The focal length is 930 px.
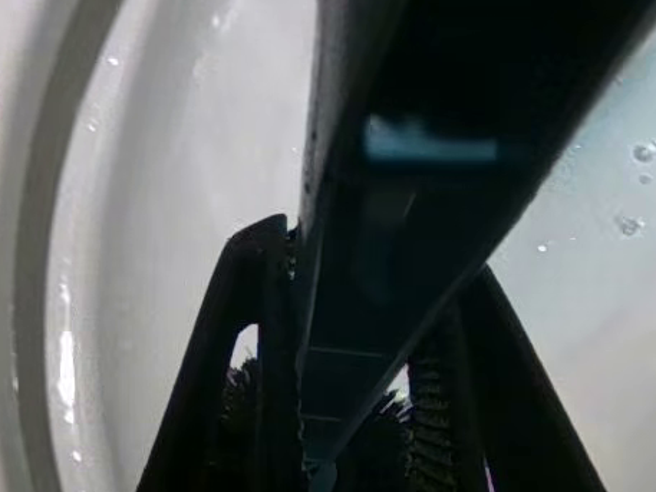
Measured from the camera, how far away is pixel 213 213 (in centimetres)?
38.4

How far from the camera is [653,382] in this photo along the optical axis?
1.209 ft

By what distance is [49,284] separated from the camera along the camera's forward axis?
1.010ft

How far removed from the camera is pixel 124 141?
1.112ft

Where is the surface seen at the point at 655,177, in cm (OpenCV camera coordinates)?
(14.3, -3.0, 41.3)

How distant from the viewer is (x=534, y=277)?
412mm

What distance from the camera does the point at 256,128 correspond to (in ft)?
1.30

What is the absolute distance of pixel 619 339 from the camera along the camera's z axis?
1.270 ft

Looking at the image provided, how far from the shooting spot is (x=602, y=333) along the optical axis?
39.2cm

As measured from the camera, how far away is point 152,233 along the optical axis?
357 millimetres
